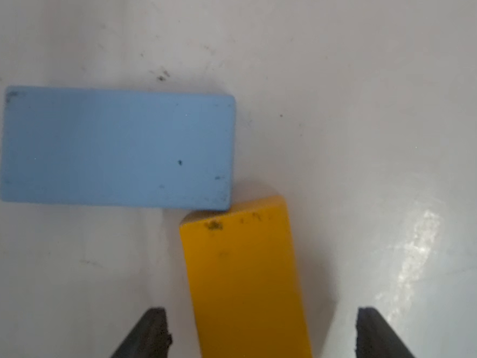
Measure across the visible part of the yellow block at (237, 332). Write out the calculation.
Real size ≈ 2.8 cm
Endpoints: (199, 339), (304, 320)
Apparent size = √((304 - 199)² + (339 - 320)²) = 107 px
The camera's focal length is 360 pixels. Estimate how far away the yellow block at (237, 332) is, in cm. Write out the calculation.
Depth = focal length × real size / apparent size = 360 × 2.8 / 107 = 9.4 cm
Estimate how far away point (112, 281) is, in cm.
10.8
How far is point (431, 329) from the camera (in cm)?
11.1
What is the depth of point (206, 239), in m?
0.094
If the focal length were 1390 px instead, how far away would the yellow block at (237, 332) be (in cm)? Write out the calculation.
Depth = focal length × real size / apparent size = 1390 × 2.8 / 107 = 36.4 cm
